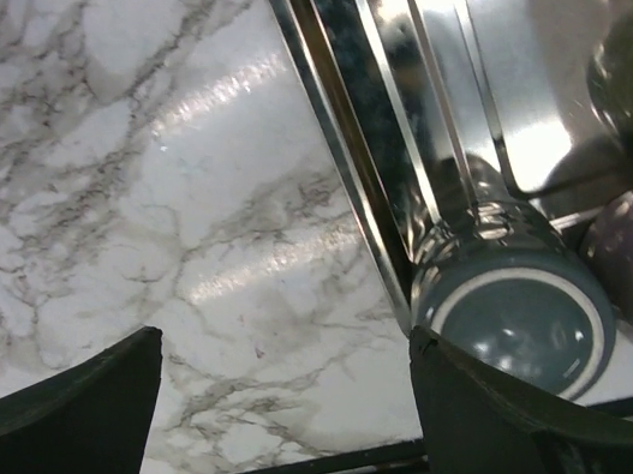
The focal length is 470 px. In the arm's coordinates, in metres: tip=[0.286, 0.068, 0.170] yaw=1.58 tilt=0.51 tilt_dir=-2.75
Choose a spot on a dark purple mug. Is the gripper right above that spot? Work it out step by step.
Dark purple mug: pixel (632, 249)
Going straight down, the gripper lands at: (345, 208)
Gap right in the image ~ 0.138 m
Gap up in the image ~ 0.002 m
Image right, in the arm's axes = (cos(yaw), sin(yaw)) = (cos(1.58), sin(1.58)) = (-0.009, 1.000)
Image up, in the arm's axes = (-sin(yaw), cos(yaw)) = (-1.000, -0.009)
Move = gap right * image right + gap up * image up = 0.138 * (-0.009, 1.000) + 0.002 * (-1.000, -0.009) = (-0.003, 0.138) m
Target = tip + move = (0.286, 0.068) + (-0.003, 0.138) = (0.283, 0.206) m
Distance to move = sqrt((-0.003)**2 + 0.138**2) = 0.138 m
Lined up (within 0.02 m)? 0.138 >= 0.02, so no
